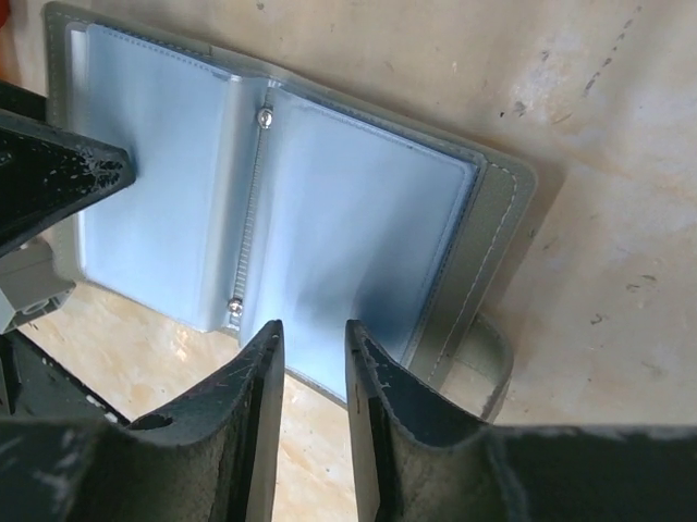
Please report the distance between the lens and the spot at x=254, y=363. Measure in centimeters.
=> 10.2 cm
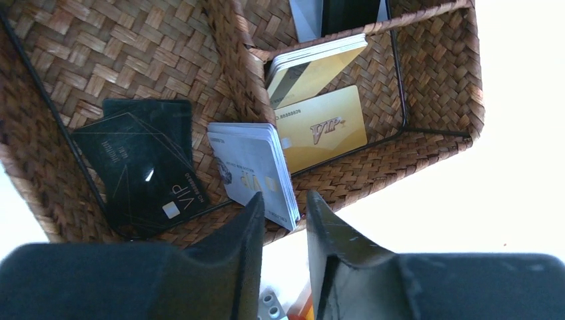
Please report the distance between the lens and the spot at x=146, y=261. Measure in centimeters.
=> 3.3 cm
